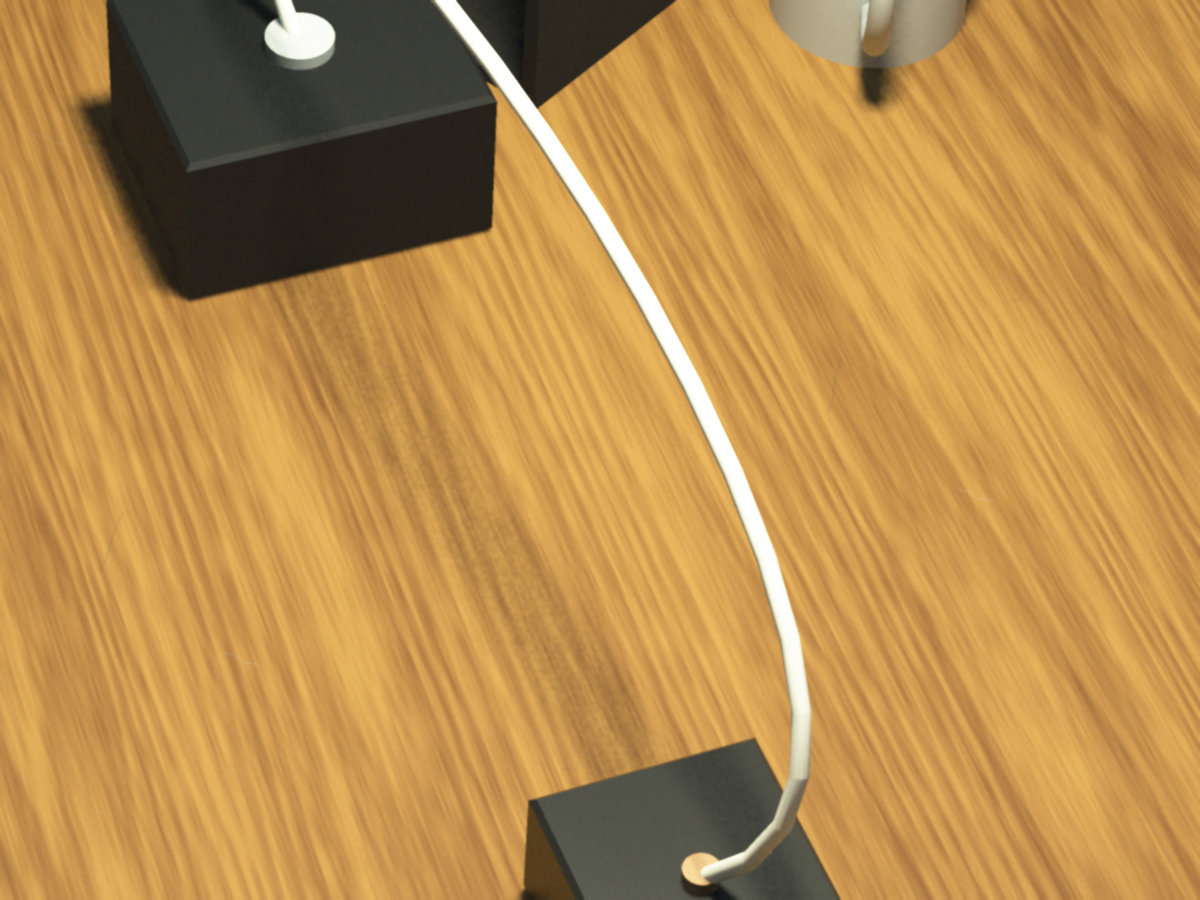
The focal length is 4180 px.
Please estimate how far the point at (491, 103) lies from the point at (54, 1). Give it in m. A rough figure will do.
0.2

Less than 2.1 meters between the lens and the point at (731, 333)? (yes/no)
Yes.

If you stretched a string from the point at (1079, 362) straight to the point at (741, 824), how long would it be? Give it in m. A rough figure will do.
0.3

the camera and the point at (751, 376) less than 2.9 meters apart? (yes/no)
Yes.

